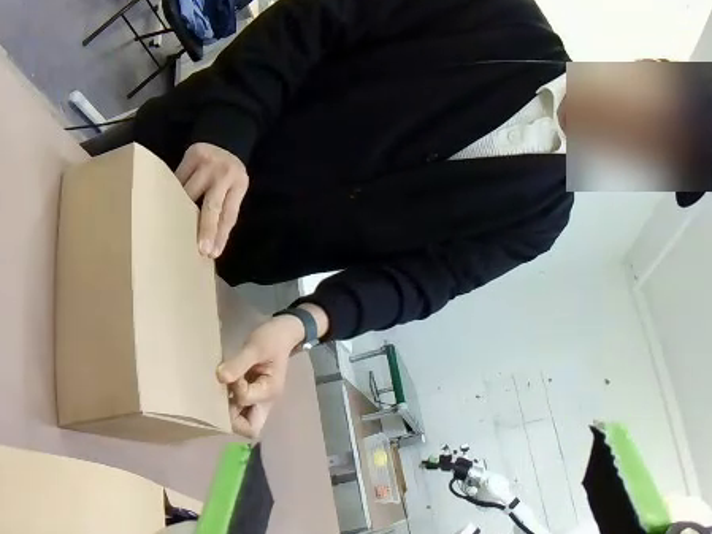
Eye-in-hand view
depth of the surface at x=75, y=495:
0.301 metres
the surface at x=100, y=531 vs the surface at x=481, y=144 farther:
the surface at x=481, y=144
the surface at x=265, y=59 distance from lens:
0.660 metres
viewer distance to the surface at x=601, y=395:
3.175 metres
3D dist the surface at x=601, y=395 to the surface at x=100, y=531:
3.355 metres
